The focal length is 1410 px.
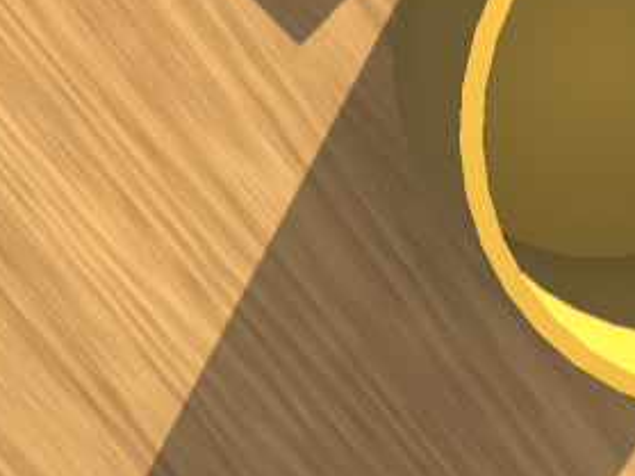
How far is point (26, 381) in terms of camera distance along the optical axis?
0.290 metres

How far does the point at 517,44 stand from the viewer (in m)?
0.276

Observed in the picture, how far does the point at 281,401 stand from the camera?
11.55 inches

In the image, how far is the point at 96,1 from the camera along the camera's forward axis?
275 mm

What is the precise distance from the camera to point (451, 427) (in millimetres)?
296
